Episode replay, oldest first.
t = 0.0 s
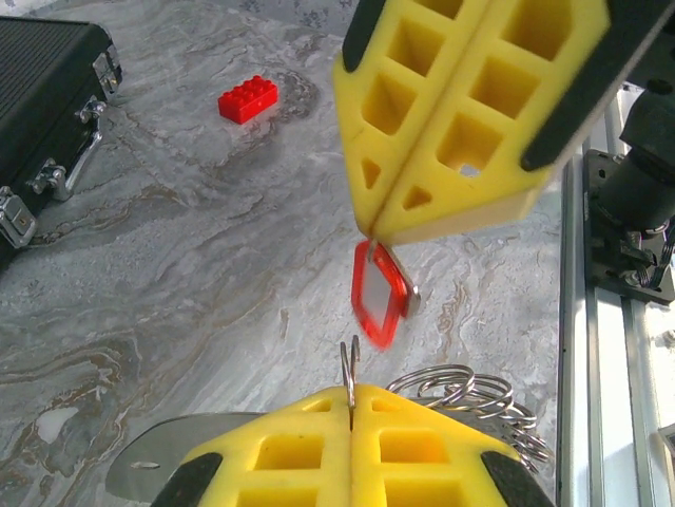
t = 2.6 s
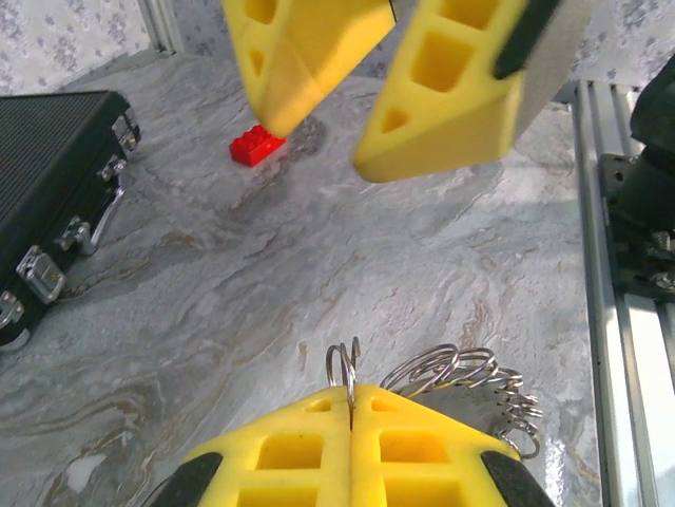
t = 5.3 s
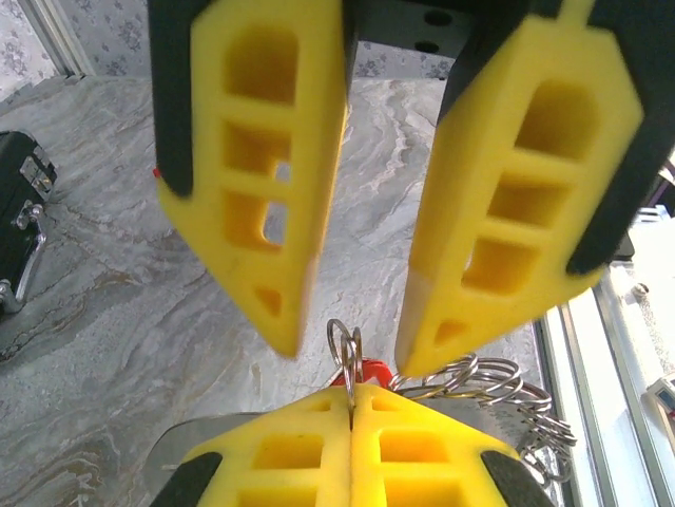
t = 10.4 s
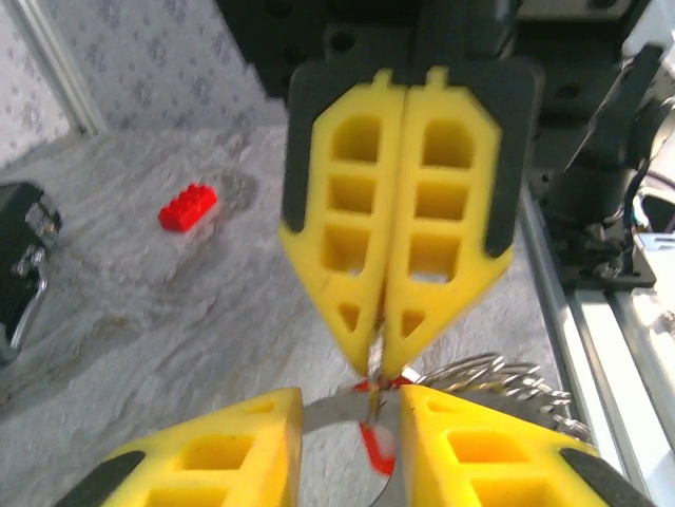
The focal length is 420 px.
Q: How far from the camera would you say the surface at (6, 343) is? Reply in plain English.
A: The surface at (6, 343) sits 12.7 inches from the camera.
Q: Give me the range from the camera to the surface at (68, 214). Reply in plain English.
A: The depth of the surface at (68, 214) is 19.7 inches.
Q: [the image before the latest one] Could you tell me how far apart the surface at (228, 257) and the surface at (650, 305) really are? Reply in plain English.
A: Between the surface at (228, 257) and the surface at (650, 305), the distance is 13.9 inches.
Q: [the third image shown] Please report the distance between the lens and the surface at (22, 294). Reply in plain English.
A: The depth at the surface at (22, 294) is 13.9 inches.
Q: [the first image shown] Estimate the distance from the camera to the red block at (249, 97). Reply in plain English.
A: The red block at (249, 97) lies at roughly 17.4 inches from the camera.
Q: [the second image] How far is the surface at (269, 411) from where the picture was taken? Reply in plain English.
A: Judging by eye, the surface at (269, 411) is 10.6 inches from the camera.
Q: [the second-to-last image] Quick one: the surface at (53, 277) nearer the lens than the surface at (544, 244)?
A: Nope
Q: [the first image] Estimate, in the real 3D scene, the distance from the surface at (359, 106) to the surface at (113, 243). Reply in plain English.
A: The real-world distance between the surface at (359, 106) and the surface at (113, 243) is approximately 12.0 inches.
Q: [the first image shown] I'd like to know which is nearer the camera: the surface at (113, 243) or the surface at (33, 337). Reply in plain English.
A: For the surface at (113, 243) versus the surface at (33, 337), closer to the camera is the surface at (33, 337).
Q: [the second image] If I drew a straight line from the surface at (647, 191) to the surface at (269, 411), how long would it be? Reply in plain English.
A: The segment joining the surface at (647, 191) and the surface at (269, 411) has a length of 14.1 inches.
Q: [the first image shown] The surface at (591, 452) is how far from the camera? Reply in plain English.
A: The surface at (591, 452) is at a depth of 10.3 inches.
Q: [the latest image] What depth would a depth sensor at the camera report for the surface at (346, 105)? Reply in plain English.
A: In camera coordinates, the surface at (346, 105) has a depth of 3.5 inches.
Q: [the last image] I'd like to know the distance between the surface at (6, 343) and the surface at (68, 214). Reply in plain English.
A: distance from the surface at (6, 343) to the surface at (68, 214) is roughly 8.8 inches
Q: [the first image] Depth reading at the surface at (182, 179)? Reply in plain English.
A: The z-distance from the camera to the surface at (182, 179) is 15.1 inches.
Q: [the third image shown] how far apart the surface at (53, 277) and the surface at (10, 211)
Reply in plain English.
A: The surface at (53, 277) and the surface at (10, 211) sit about 2.7 inches from each other.
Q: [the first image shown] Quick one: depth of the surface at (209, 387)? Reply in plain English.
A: The distance between the lens and the surface at (209, 387) is 10.4 inches.
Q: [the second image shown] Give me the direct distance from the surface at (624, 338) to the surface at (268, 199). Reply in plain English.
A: The distance separating the surface at (624, 338) and the surface at (268, 199) is roughly 13.0 inches.
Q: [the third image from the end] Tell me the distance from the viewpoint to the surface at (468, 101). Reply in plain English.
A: The depth of the surface at (468, 101) is 3.1 inches.
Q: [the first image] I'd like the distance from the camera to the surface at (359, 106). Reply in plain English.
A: The surface at (359, 106) sits 3.5 inches from the camera.
